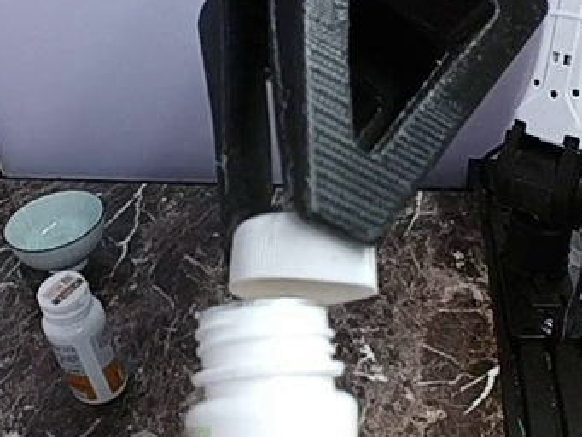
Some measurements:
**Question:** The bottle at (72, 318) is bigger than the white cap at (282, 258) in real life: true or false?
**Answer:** true

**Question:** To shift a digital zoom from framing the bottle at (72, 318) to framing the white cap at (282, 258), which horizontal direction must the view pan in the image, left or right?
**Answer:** right

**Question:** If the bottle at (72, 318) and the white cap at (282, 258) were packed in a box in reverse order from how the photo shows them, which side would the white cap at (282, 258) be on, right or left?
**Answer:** left

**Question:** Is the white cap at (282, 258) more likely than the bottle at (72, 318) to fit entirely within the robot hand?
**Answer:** yes

